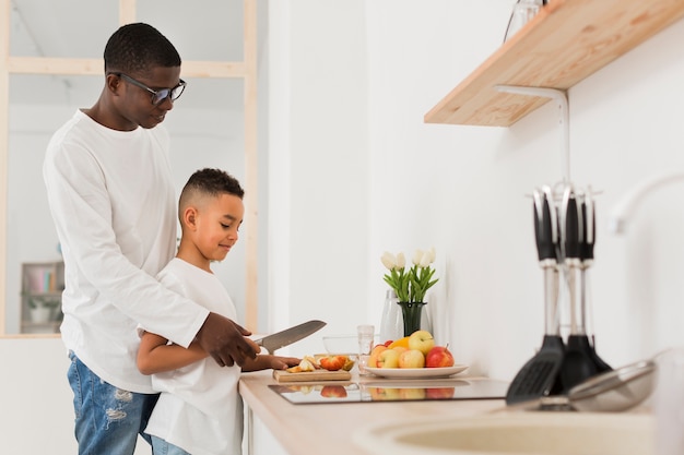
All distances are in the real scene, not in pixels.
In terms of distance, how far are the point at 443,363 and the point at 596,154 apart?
0.63m

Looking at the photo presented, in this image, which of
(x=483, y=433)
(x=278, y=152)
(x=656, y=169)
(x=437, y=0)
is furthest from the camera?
(x=278, y=152)

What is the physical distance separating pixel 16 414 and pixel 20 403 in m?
0.05

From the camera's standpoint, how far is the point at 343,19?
3.14 m

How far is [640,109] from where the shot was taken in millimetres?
1202

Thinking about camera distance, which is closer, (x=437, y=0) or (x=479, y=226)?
(x=479, y=226)

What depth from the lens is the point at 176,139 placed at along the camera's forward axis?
3992 mm

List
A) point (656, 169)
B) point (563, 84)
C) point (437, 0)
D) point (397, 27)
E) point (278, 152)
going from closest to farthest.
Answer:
point (656, 169)
point (563, 84)
point (437, 0)
point (397, 27)
point (278, 152)

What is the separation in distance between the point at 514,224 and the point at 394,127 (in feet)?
3.59

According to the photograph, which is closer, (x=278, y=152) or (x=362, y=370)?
(x=362, y=370)

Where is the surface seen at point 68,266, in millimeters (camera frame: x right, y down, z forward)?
(-674, 97, 1993)

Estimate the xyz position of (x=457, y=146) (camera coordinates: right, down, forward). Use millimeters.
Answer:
(294, -206, 2062)

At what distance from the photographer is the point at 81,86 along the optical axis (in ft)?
12.9

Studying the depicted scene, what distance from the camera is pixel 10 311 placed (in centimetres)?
380

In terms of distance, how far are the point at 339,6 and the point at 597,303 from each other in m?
2.11

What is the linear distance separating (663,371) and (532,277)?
852 mm

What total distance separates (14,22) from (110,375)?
2626 millimetres

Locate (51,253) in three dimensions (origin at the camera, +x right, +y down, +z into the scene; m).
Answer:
(-1.39, 0.13, 3.89)

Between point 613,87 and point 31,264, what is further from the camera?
point 31,264

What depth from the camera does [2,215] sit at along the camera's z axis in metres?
3.83

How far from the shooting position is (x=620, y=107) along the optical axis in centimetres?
127

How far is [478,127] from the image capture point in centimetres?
192

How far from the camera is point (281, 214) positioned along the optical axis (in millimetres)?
3275
